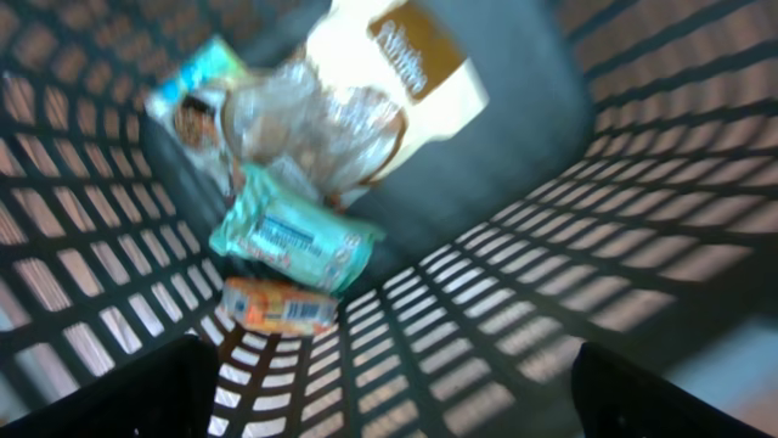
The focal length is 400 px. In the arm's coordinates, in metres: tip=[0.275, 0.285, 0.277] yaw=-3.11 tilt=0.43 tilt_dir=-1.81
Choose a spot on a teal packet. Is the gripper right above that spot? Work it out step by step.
Teal packet: at (293, 237)
Spot straight below the gripper: (354, 250)
Error right in the picture: about -0.048 m
Error up in the picture: about 0.011 m
Picture right, in the arm's axes = (cos(yaw), sin(yaw)) = (cos(-3.11), sin(-3.11)) = (-1.000, -0.032)
Picture up, in the arm's axes = (-sin(yaw), cos(yaw)) = (0.032, -1.000)
Move = error right * picture right + error up * picture up = -0.048 * (-1.000, -0.032) + 0.011 * (0.032, -1.000) = (0.048, -0.009) m
Target = tip + move = (0.275, 0.285) + (0.048, -0.009) = (0.323, 0.276) m
Distance to move = sqrt(0.048^2 + (-0.009)^2) = 0.049 m
Lined up (within 0.02 m)? 0.049 >= 0.02, so no
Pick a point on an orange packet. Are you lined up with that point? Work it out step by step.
Orange packet: at (281, 308)
Spot straight below the gripper: (354, 250)
Error right in the picture: about -0.055 m
Error up in the picture: about -0.042 m
Picture right, in the arm's axes = (cos(yaw), sin(yaw)) = (cos(-3.11), sin(-3.11)) = (-1.000, -0.032)
Picture up, in the arm's axes = (-sin(yaw), cos(yaw)) = (0.032, -1.000)
Move = error right * picture right + error up * picture up = -0.055 * (-1.000, -0.032) + (-0.042) * (0.032, -1.000) = (0.054, 0.044) m
Target = tip + move = (0.275, 0.285) + (0.054, 0.044) = (0.329, 0.329) m
Distance to move = sqrt(0.054^2 + 0.044^2) = 0.070 m
Lined up (within 0.02 m)? 0.070 >= 0.02, so no
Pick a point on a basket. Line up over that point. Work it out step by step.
Basket: at (632, 159)
Spot straight below the gripper: (354, 250)
Error right in the picture: about 0.201 m
Error up in the picture: about 0.072 m
Picture right, in the arm's axes = (cos(yaw), sin(yaw)) = (cos(-3.11), sin(-3.11)) = (-1.000, -0.032)
Picture up, in the arm's axes = (-sin(yaw), cos(yaw)) = (0.032, -1.000)
Move = error right * picture right + error up * picture up = 0.201 * (-1.000, -0.032) + 0.072 * (0.032, -1.000) = (-0.199, -0.078) m
Target = tip + move = (0.275, 0.285) + (-0.199, -0.078) = (0.076, 0.207) m
Distance to move = sqrt((-0.199)^2 + (-0.078)^2) = 0.214 m
Lined up before the move (within 0.02 m)? 0.214 >= 0.02, so no
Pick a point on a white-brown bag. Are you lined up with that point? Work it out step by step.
White-brown bag: at (389, 85)
Spot straight below the gripper: (354, 250)
Error right in the picture: about 0.026 m
Error up in the picture: about 0.129 m
Picture right, in the arm's axes = (cos(yaw), sin(yaw)) = (cos(-3.11), sin(-3.11)) = (-1.000, -0.032)
Picture up, in the arm's axes = (-sin(yaw), cos(yaw)) = (0.032, -1.000)
Move = error right * picture right + error up * picture up = 0.026 * (-1.000, -0.032) + 0.129 * (0.032, -1.000) = (-0.022, -0.130) m
Target = tip + move = (0.275, 0.285) + (-0.022, -0.130) = (0.253, 0.155) m
Distance to move = sqrt((-0.022)^2 + (-0.130)^2) = 0.132 m
Lined up (within 0.02 m)? 0.132 >= 0.02, so no
